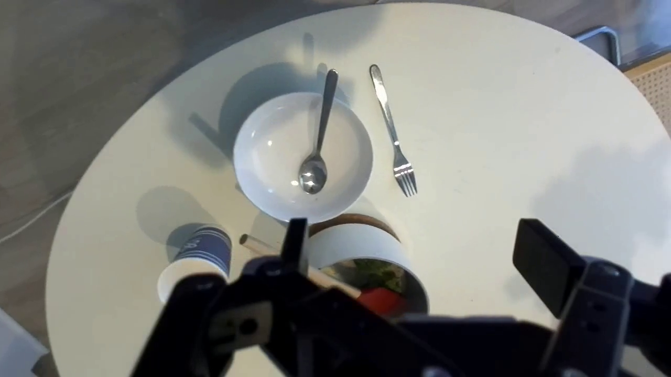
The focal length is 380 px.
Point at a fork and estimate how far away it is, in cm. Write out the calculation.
Position in the image: (391, 125)
Endpoints: (378, 67), (409, 196)
Size in the image = √((409 − 378)² + (196 − 67)²) = 133 px
Actual size ≈ 19.4 cm
Distance from the camera = focal length × actual size ÷ size in the image = 380 × 19.4 ÷ 133 = 55.4 cm
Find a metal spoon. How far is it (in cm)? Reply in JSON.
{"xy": [322, 123], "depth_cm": 47.3}
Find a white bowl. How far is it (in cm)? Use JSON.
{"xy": [272, 152], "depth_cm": 51.6}
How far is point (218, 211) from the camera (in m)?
0.557
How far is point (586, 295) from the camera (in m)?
0.096
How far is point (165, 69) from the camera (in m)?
1.162
